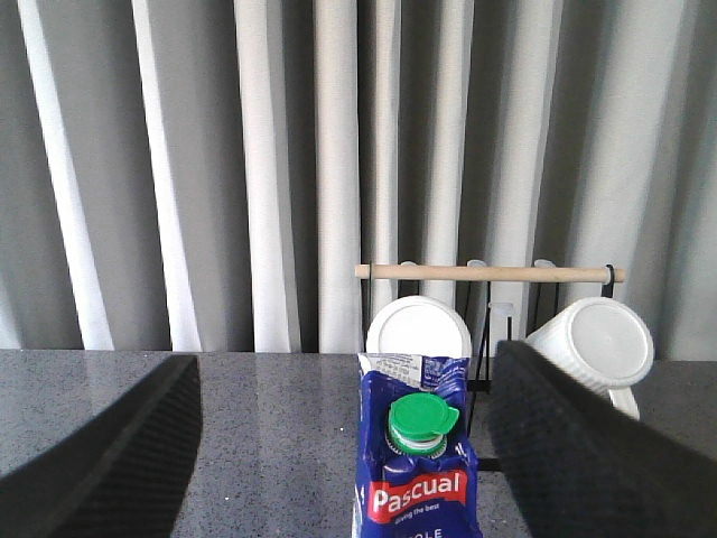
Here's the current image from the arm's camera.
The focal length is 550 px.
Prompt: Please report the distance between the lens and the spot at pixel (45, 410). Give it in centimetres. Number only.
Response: 60

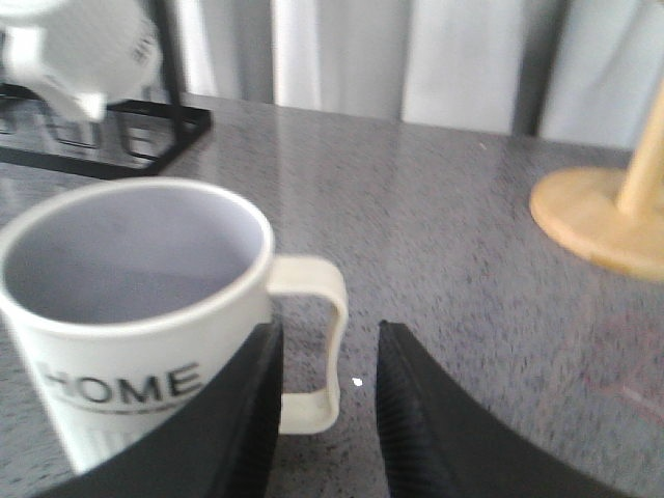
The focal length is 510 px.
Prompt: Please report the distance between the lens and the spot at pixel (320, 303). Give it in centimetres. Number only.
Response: 28

